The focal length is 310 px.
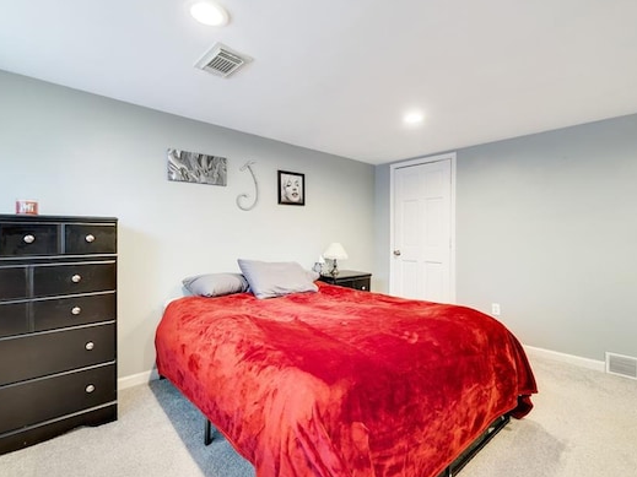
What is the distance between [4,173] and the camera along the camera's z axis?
2.05 metres

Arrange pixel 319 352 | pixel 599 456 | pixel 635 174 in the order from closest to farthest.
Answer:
pixel 319 352 → pixel 599 456 → pixel 635 174

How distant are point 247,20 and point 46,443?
2614mm

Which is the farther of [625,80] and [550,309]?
[550,309]

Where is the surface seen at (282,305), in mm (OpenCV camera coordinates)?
(-263, 505, 2298)

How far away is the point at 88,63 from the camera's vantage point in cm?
195

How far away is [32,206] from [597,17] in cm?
328

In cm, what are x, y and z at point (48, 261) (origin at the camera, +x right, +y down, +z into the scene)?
(-159, 14, 183)

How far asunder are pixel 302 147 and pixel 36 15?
251 centimetres

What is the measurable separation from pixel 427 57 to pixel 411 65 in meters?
0.11

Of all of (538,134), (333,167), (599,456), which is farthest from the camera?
(333,167)

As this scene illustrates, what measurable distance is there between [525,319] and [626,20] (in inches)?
106

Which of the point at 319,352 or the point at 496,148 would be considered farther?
the point at 496,148

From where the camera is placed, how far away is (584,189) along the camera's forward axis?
291cm

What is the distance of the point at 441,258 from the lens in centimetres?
391

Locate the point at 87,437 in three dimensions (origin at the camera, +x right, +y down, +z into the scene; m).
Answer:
(-1.39, 1.20, 1.86)

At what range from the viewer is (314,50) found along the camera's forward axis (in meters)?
1.80

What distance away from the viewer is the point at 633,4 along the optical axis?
4.72ft

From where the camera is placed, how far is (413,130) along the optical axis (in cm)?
313

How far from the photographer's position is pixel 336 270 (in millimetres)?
3851

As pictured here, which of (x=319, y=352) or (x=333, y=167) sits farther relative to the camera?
(x=333, y=167)

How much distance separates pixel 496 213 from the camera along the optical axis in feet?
11.4

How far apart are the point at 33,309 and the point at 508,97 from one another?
350 centimetres
